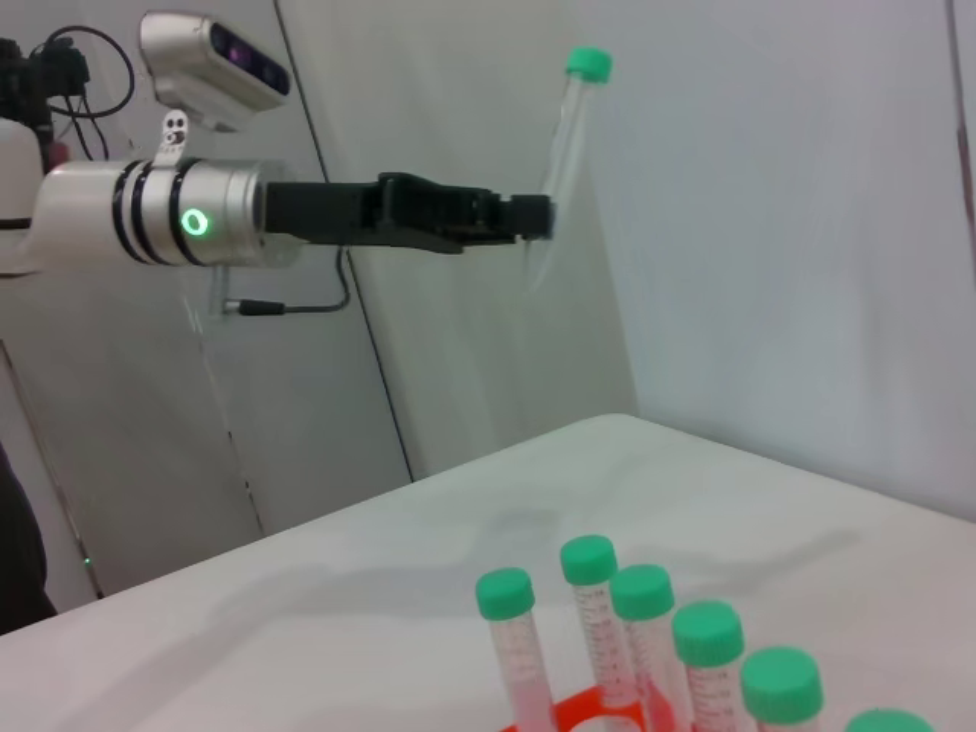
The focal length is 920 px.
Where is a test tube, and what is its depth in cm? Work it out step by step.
Pixel: (504, 590)
Opposite edges: (497, 656), (541, 647)
Size in pixels = sqrt((541 - 497)**2 + (656 - 647)**2) = 45 px
Real size ~ 1.6 cm
Distance = focal length * real size / size in pixels = 920 * 1.6 / 45 = 32.7 cm
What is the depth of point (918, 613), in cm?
47.7
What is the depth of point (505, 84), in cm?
118.3
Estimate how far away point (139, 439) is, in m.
1.968
